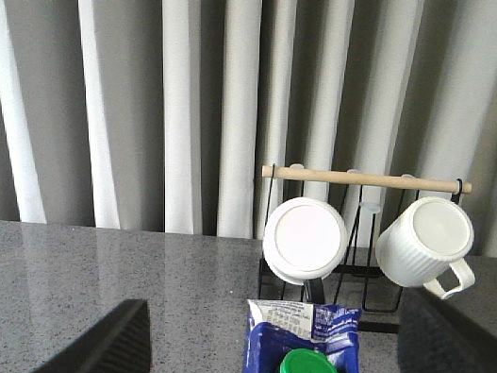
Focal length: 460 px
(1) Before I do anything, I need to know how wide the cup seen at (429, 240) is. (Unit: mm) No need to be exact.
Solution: Approximately 100 mm.
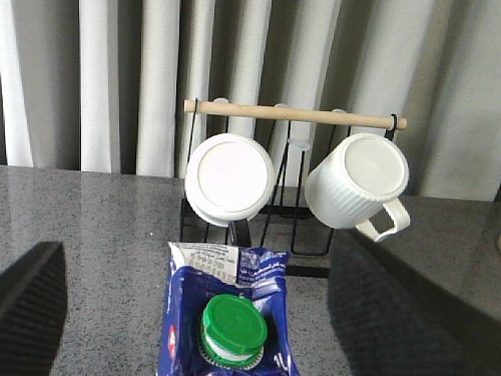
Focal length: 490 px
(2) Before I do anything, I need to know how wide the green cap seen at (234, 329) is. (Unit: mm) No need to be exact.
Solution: Approximately 29 mm.
